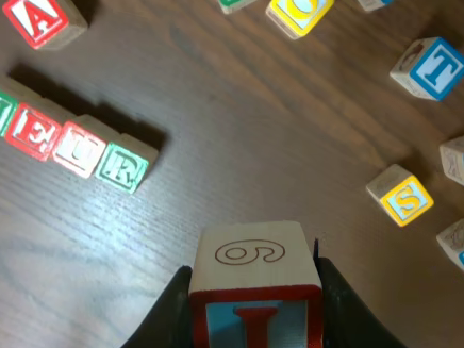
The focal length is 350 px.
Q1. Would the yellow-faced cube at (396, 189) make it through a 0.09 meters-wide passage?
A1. yes

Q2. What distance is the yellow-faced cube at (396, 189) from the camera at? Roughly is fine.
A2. 25 centimeters

